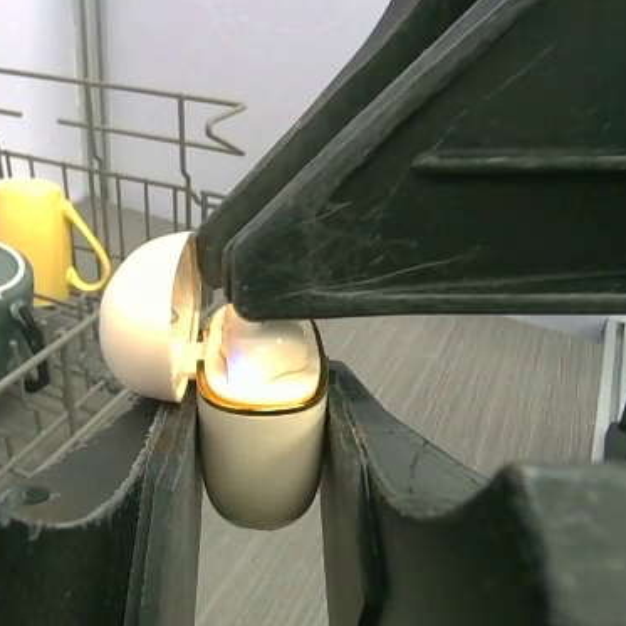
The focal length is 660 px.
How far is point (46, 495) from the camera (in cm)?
7.3
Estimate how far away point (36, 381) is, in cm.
48.8
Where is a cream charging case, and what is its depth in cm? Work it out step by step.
Location: (259, 375)
Endpoints: (137, 248), (317, 485)
Span in pixels = √((317 − 137)² + (485 − 248)²) = 298 px
Physical span ≈ 5.1 cm
Distance = focal length × physical span ÷ span in pixels = 660 × 5.1 ÷ 298 = 11.3 cm
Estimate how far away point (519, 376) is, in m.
0.638
